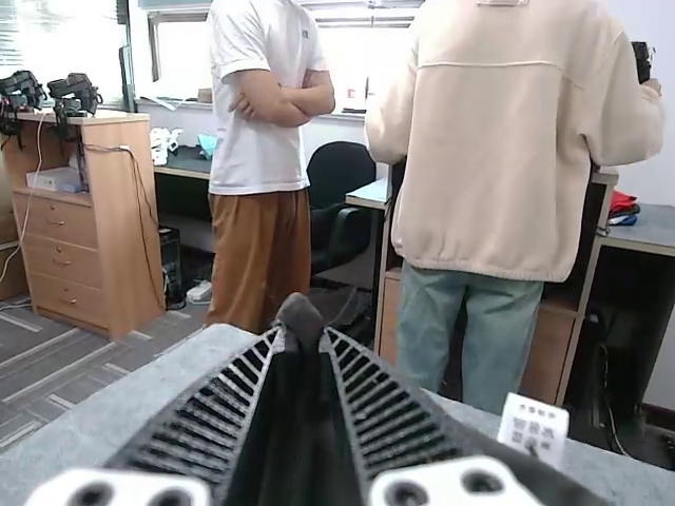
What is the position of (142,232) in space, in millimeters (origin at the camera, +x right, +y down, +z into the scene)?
(-839, -71, 2201)

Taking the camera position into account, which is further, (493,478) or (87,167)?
(87,167)

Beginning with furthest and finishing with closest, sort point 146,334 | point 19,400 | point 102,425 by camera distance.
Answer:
point 146,334 → point 19,400 → point 102,425

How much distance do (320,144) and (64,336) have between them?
1.517 metres

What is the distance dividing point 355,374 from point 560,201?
3.365ft

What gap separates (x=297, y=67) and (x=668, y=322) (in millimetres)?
1444

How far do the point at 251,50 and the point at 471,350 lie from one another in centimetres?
91.8

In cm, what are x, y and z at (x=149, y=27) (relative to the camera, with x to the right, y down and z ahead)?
(-104.6, -130.0, 284.9)

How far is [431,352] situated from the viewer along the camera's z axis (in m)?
1.156

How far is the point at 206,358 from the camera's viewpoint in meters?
0.713

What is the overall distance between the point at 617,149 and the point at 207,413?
3.681 feet

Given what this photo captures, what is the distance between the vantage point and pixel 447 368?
4.264ft

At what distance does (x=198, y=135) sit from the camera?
2811 mm

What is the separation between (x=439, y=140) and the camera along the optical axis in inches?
40.28

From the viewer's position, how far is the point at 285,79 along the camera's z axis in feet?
4.341

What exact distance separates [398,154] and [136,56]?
7.372 ft

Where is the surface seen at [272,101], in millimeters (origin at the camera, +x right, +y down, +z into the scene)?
(-141, -383, 1260)

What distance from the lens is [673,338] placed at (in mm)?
1610

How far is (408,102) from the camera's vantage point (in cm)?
110.8

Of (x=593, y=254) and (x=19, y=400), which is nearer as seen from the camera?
(x=593, y=254)

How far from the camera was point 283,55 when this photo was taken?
4.236 feet

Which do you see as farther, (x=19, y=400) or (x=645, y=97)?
(x=19, y=400)

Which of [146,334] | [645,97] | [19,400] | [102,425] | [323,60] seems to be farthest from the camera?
[146,334]
